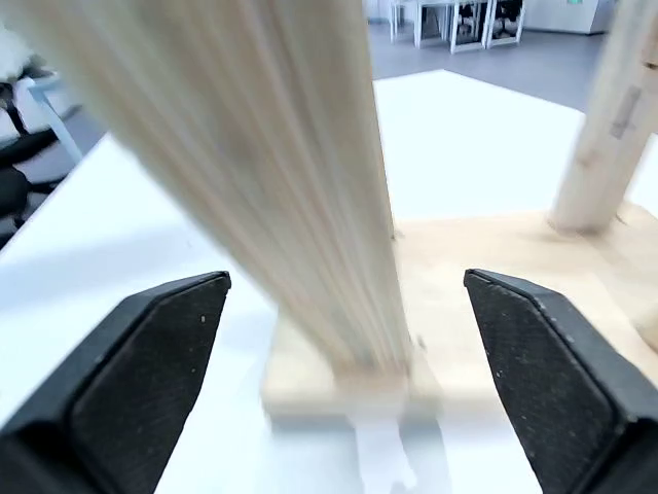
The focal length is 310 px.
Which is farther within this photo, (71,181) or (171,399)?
(71,181)

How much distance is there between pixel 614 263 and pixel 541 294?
0.19m

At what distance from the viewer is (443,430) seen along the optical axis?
0.464ft

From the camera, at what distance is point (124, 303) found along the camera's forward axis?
68 mm

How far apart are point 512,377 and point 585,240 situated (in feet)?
0.68

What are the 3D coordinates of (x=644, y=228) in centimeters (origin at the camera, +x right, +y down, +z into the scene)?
(22.2, -2.5, 22.7)

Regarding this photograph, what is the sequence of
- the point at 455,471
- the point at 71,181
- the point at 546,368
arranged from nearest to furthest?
the point at 546,368 → the point at 455,471 → the point at 71,181

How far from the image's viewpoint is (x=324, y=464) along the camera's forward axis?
0.14m

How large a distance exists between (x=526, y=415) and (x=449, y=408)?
7.7 centimetres

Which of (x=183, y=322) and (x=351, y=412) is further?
(x=351, y=412)

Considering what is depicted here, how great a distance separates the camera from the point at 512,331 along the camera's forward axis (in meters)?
0.07

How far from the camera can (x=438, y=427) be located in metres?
0.14

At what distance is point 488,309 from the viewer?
87 millimetres

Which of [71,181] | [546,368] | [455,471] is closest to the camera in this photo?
[546,368]

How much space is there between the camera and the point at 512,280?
0.268 ft

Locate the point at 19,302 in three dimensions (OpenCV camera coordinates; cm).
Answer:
(-26.8, 3.3, 25.7)

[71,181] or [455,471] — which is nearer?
[455,471]

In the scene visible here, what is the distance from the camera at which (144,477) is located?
63 mm

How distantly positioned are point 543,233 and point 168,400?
0.25 meters

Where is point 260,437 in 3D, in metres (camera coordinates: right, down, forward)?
(-0.038, 0.083, 0.149)

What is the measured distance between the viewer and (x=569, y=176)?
0.729 feet

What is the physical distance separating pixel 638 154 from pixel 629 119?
2.7 centimetres

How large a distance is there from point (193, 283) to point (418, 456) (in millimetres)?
121
